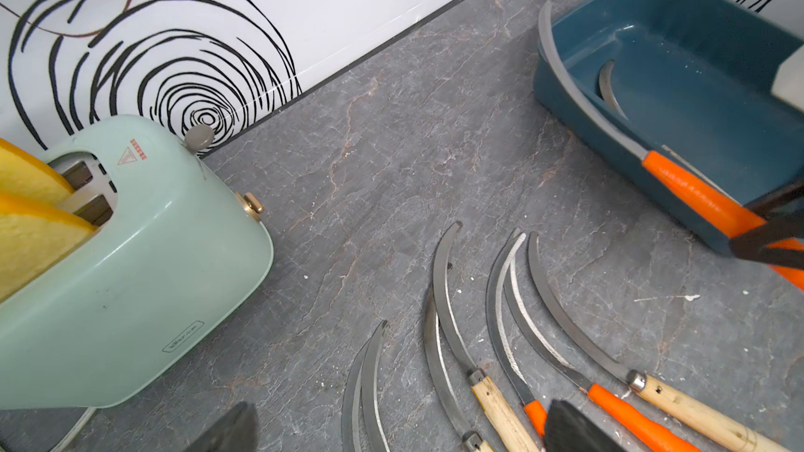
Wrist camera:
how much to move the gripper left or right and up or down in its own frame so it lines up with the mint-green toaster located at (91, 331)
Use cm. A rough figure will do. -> 23 centimetres to the left and 7 centimetres down
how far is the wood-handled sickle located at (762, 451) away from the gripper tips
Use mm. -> 360 millimetres
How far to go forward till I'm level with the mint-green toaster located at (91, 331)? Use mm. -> 113 millimetres
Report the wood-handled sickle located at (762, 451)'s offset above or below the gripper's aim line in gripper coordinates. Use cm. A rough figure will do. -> 18 centimetres down
